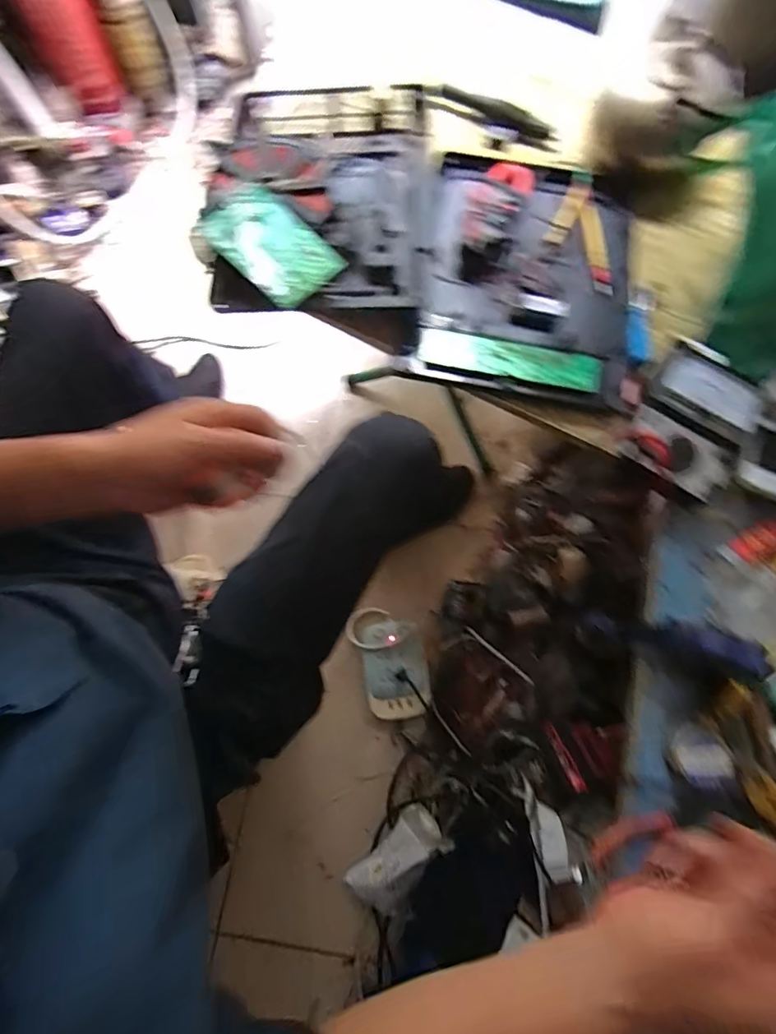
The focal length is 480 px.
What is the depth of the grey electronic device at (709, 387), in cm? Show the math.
Opposite edges: (657, 368), (757, 423)
Real size ≈ 13.2 cm
Size in the image = √((757 - 657)² + (423 - 368)²) = 114 px
Depth = focal length · real size / size in the image = 480 · 13.2 / 114 = 55.6 cm
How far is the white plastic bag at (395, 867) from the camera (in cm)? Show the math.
Opposite edges: (434, 819), (359, 901)
Real size ≈ 19.5 cm
Size in the image = √((434 - 359)² + (901 - 819)²) = 111 px
Depth = focal length · real size / size in the image = 480 · 19.5 / 111 = 84.3 cm
